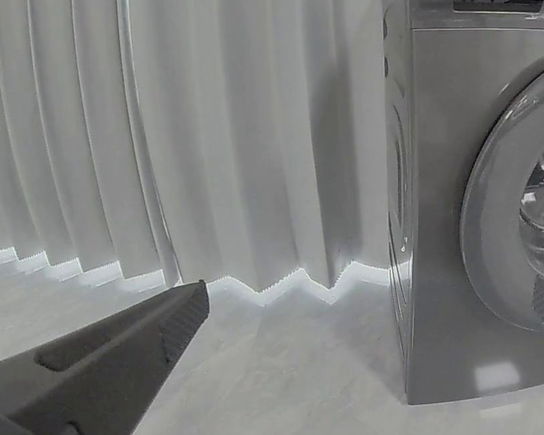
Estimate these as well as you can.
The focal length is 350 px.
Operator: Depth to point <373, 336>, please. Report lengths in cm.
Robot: It's 87.7 centimetres away.
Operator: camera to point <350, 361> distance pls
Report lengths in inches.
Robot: 32.4 inches from the camera.
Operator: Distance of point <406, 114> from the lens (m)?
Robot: Looks like 0.410 metres.
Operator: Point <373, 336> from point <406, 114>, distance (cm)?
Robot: Looks like 64.8 centimetres.
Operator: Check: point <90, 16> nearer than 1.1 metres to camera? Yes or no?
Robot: Yes.
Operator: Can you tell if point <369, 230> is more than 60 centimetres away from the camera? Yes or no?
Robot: Yes.
